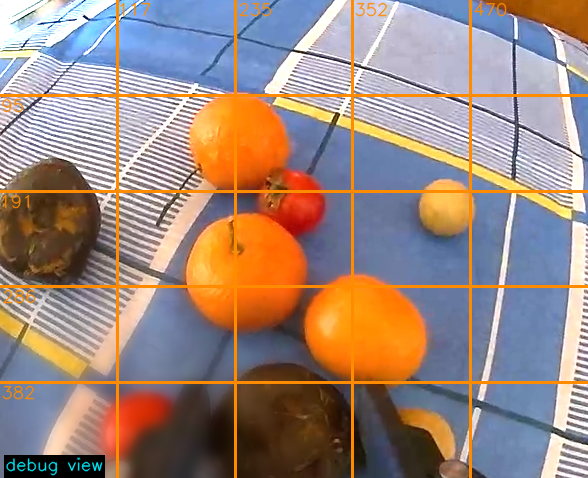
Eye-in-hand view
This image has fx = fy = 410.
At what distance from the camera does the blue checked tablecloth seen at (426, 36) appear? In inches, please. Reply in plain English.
About 9.7 inches from the camera.
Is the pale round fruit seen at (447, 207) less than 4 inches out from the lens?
No.
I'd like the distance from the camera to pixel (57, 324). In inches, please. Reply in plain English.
Around 5.5 inches.
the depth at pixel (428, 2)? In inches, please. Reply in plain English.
Roughly 10.8 inches.
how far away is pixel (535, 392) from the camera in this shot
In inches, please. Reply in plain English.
About 5.2 inches from the camera.
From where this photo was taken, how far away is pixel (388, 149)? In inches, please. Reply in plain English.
Looks like 7.5 inches.
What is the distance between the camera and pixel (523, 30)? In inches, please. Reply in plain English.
That's 10.5 inches.
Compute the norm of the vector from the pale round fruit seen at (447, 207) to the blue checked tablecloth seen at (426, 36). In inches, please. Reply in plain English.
It's about 6.2 inches.
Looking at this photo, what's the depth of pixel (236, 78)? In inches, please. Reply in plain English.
Roughly 8.4 inches from the viewpoint.
